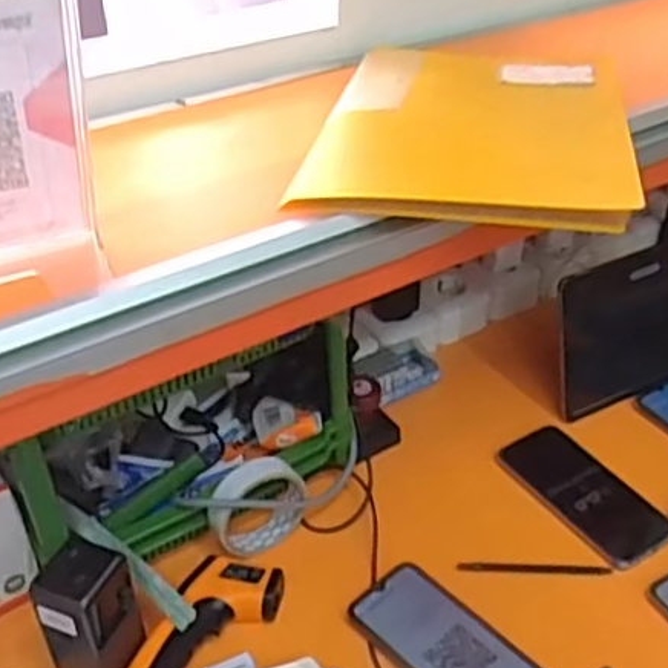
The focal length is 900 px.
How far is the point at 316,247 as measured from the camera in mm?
616

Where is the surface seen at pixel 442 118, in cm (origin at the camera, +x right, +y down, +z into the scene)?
(9.1, -18.1, 74.7)

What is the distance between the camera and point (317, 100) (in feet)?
2.705

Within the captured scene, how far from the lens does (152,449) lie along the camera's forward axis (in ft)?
2.597

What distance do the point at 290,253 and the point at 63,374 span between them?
0.166 m

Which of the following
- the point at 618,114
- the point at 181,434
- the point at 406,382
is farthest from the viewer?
the point at 406,382

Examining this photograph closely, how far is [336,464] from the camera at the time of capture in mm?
847

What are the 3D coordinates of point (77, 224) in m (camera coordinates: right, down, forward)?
(-0.174, -0.075, 0.617)

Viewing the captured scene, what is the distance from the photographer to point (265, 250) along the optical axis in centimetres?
60.2

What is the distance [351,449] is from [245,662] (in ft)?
0.727

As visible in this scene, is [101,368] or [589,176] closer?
[101,368]

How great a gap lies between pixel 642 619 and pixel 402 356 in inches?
14.38

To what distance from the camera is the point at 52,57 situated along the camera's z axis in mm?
493

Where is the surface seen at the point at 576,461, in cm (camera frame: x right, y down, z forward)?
(23.9, 12.6, 87.6)

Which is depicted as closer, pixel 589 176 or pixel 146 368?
pixel 146 368

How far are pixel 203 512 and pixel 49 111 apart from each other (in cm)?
38.0

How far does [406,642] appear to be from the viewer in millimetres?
722

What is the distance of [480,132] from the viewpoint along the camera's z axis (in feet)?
2.374

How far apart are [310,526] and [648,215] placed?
65.9cm

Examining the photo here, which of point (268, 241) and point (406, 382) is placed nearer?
point (268, 241)

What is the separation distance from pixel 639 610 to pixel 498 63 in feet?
1.680

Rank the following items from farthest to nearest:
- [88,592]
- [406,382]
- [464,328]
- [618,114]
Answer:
[464,328]
[406,382]
[618,114]
[88,592]

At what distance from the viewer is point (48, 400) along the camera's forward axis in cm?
54.8
